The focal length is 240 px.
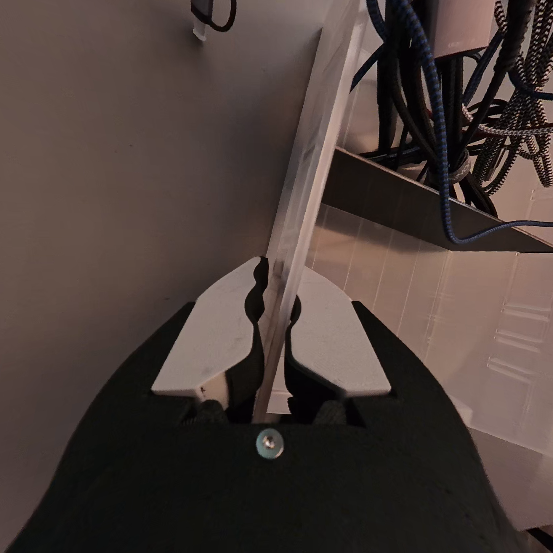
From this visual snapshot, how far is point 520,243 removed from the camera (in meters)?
0.182

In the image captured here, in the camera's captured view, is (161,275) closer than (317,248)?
Yes

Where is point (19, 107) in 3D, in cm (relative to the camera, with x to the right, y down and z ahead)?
(-14.9, -9.8, 14.0)

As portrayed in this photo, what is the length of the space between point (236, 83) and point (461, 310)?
0.962 feet

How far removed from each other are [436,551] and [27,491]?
0.243m

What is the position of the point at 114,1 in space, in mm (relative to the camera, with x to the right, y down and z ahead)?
(-99, -170, 149)

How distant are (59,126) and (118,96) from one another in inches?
1.55

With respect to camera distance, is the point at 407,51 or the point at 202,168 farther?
the point at 202,168

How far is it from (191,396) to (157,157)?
16.0 cm

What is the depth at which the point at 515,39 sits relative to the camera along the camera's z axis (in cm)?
10.1

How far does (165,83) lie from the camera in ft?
0.524

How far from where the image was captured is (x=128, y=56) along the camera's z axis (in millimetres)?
153

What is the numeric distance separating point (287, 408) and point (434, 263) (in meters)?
0.197

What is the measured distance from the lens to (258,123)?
0.587 feet

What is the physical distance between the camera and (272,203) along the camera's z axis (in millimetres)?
187

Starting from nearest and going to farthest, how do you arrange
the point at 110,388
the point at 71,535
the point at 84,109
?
the point at 71,535
the point at 110,388
the point at 84,109

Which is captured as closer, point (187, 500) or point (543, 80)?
point (187, 500)

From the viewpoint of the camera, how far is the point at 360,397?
2.44 inches

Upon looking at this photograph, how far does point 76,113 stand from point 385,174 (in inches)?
7.46

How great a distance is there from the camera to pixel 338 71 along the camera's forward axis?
0.098 m

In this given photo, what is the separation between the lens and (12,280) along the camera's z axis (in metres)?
0.146

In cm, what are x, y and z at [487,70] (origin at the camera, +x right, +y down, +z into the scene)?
(20.6, -20.0, 23.2)

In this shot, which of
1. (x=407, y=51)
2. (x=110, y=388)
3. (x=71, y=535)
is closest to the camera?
(x=71, y=535)
